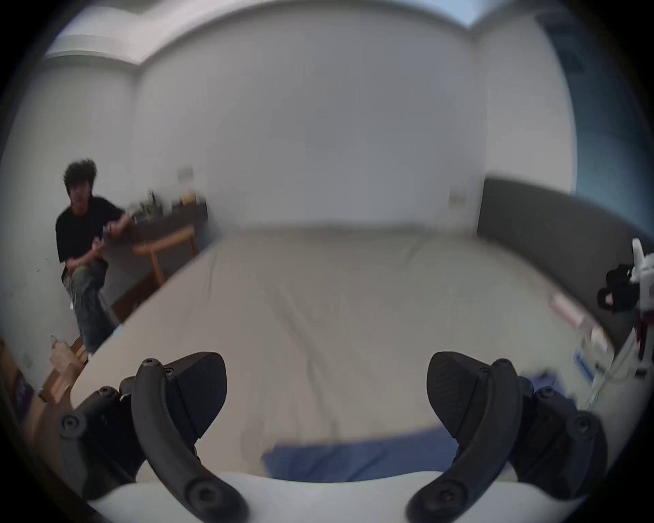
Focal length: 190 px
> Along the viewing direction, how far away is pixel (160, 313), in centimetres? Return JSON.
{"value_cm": 50.3}
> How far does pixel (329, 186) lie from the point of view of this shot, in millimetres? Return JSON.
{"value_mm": 1276}
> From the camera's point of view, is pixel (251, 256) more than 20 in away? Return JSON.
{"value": true}
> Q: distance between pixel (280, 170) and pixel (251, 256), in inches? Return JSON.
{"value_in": 27.3}
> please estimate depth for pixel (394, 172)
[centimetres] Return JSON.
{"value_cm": 121.6}
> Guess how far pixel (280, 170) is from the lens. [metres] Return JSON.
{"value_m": 1.230}
